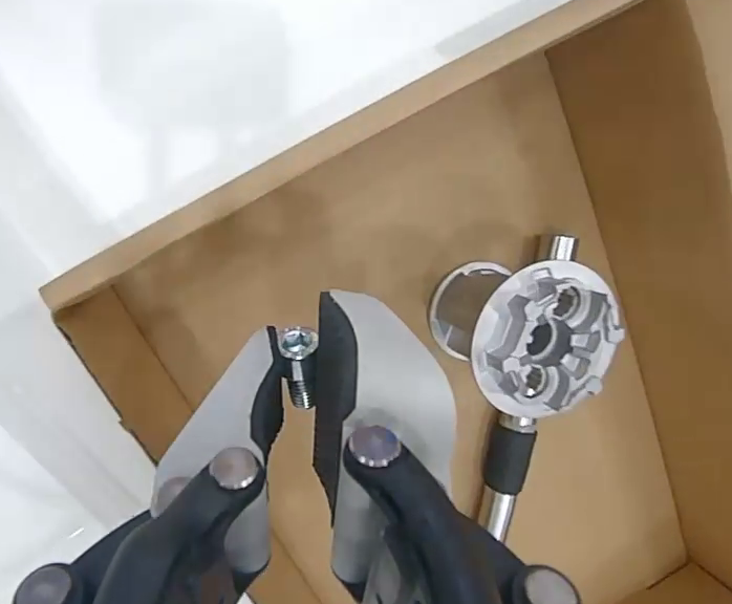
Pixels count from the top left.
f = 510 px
Measured from the camera, the small silver bolt at pixel (x=299, y=370) is 11.6 cm away.
Measured from the camera, the spot at pixel (x=299, y=307) is 21.7 cm away.
Measured from the camera, the spot at pixel (x=339, y=230) is 21.3 cm away.
Measured from the camera, the shaft at pixel (x=510, y=461) is 24.3 cm away.
